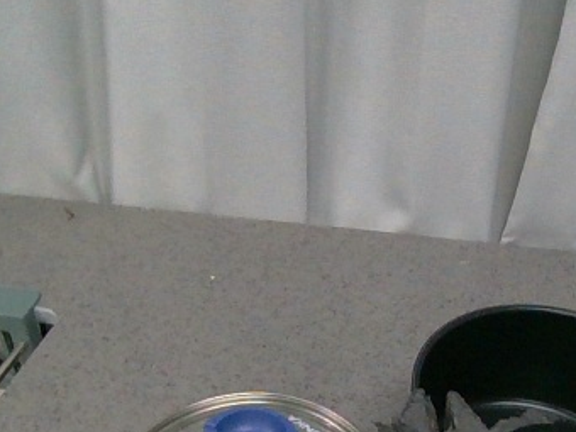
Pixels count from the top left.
Point <312, 31> or point <83, 127>: which one is farther away from the camera? Answer in JSON.
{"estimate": "point <83, 127>"}
At what distance from the camera does point <292, 183> appear? Answer in cm. Answer in JSON.
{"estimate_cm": 67.4}
How far from the camera would you say point <87, 271> is? Answer in cm. Answer in JSON.
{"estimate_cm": 62.1}
How much is the distance from point <70, 87> to point <83, 127>? Answer in cm. Answer in JSON.
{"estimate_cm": 4.3}
How far back from the lens is point <70, 87>? Answer in cm. Answer in JSON.
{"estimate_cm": 68.3}
In this picture, how far from the camera is point <253, 200>? Answer in cm. Answer in JSON.
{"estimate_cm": 69.3}
Taking depth into account, what's the distance between point <94, 160> and point <253, 200>? Answer in cm. Answer in JSON.
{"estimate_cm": 17.0}
